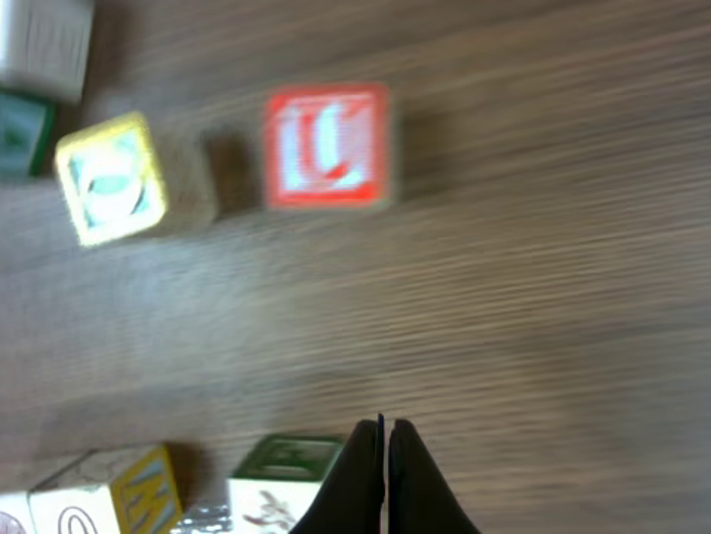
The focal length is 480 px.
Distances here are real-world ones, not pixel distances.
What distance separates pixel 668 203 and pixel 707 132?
0.023 meters

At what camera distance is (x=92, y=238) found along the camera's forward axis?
14.4 centimetres

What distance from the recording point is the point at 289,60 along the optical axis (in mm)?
157

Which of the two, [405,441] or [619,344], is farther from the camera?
[619,344]

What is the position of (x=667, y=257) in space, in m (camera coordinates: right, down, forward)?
(0.094, -0.003, 0.138)

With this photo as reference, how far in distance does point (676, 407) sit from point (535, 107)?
102 millimetres

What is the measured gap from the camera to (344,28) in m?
0.153

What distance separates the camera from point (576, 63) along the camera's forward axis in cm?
13.9

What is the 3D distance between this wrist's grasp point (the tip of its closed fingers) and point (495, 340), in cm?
7.0

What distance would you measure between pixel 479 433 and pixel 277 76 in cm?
13.4

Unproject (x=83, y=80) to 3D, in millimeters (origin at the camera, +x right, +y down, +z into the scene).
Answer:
(-95, -65, 173)

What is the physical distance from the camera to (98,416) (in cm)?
18.4

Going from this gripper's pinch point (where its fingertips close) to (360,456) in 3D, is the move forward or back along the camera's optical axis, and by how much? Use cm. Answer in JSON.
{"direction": "back", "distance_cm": 2.0}

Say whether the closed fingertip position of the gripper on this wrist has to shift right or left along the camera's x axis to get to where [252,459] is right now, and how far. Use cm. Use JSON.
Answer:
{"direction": "left", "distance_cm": 3.8}

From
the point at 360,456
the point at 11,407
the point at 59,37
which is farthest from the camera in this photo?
the point at 11,407

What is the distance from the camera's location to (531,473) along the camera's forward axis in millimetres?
153

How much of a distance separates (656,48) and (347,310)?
0.404ft

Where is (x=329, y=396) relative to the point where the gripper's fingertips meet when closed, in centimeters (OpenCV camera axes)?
(-1.4, 1.0, 7.0)

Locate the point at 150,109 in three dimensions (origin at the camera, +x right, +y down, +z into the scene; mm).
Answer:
(-70, -54, 169)

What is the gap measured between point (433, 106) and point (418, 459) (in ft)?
0.365

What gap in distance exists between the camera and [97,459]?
0.577 feet

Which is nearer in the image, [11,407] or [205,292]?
[205,292]

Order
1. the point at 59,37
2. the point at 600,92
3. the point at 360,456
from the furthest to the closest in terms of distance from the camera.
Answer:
the point at 59,37 > the point at 600,92 > the point at 360,456

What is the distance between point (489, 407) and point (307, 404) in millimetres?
61

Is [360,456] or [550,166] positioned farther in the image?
[550,166]

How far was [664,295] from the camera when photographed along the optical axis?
0.458 ft

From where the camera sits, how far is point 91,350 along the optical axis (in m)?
0.183
